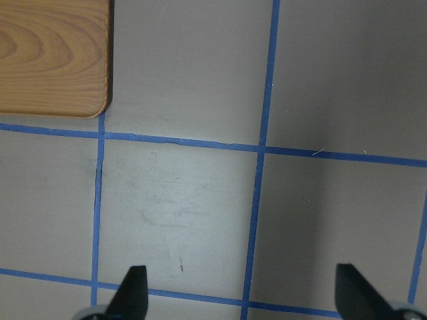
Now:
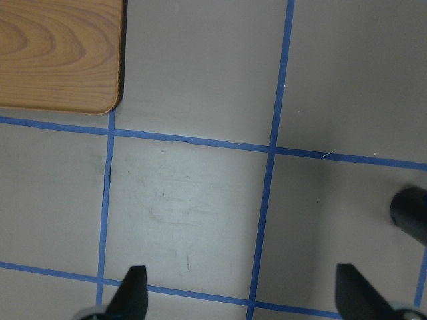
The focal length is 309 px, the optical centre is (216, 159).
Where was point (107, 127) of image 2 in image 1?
[96, 130]
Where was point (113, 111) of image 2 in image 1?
[103, 114]
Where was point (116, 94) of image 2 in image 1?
[105, 97]
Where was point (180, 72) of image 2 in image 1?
[168, 74]
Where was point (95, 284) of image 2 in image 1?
[89, 288]
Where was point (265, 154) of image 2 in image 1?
[255, 153]
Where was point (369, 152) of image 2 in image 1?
[359, 149]
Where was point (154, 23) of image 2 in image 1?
[141, 26]
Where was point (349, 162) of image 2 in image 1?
[339, 159]
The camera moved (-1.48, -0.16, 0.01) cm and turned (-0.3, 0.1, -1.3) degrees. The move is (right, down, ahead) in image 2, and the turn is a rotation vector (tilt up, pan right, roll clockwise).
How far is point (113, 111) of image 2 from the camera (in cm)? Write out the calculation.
Match in image 1: (103, 114)
Lens distortion: small
Corrected for the turn = (103, 114) rotated by (0.3, -0.1, 1.3) degrees = (103, 110)
Parallax in x = 103 - 113 = -10 px
Pixels from centre = 103 - 216 = -113 px
Depth = (focal length · move right - pixels from centre · move ahead) / parallax = (309 · (-1.48) - (-113) · 0.01) / (-10) = (-457.32 - (-1.13)) / (-10) = -456.19 / (-10) = 45.6 cm
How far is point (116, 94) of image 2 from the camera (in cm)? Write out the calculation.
Match in image 1: (105, 97)
Lens distortion: small
Corrected for the turn = (105, 97) rotated by (0.3, -0.1, 1.3) degrees = (106, 93)
Parallax in x = 106 - 116 = -10 px
Pixels from centre = 106 - 216 = -110 px
Depth = (focal length · move right - pixels from centre · move ahead) / parallax = (309 · (-1.48) - (-110) · 0.01) / (-10) = (-457.32 - (-1.1)) / (-10) = -456.22 / (-10) = 45.6 cm
